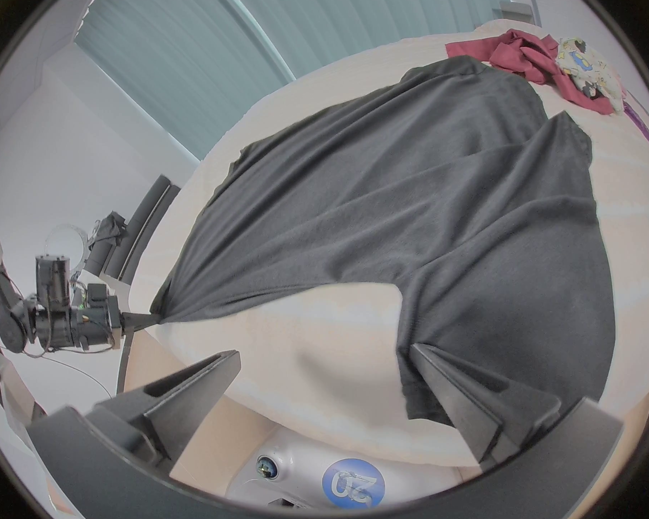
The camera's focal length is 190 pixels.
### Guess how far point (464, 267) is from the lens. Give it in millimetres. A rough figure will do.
Roughly 97 millimetres.

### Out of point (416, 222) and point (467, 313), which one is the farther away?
Point (416, 222).

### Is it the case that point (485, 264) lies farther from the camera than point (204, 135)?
No.

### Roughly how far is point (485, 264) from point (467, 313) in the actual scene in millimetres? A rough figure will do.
Roughly 32 millimetres.

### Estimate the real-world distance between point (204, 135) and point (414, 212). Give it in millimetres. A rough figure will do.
Roughly 2415 millimetres.

